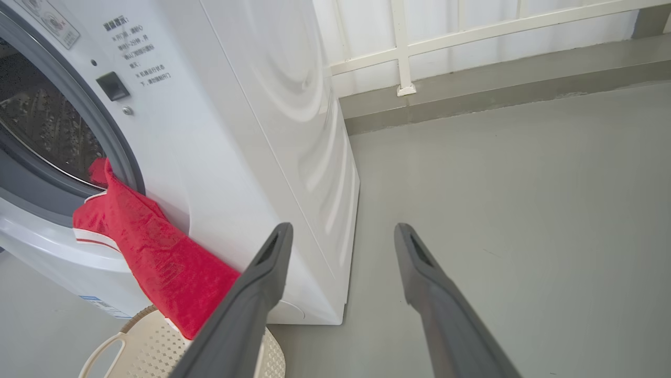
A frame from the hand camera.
| the spot at (368, 245) camera depth | 63.6 cm |
| estimated depth of the spot at (192, 38) | 18.9 cm |
| the spot at (421, 271) camera distance | 7.9 cm |
| the spot at (452, 245) observed depth | 56.9 cm |
| the spot at (574, 296) depth from viewpoint | 42.6 cm |
| the spot at (354, 334) depth (from camera) | 48.9 cm |
| 3D dist the spot at (368, 245) to the spot at (192, 38) | 53.0 cm |
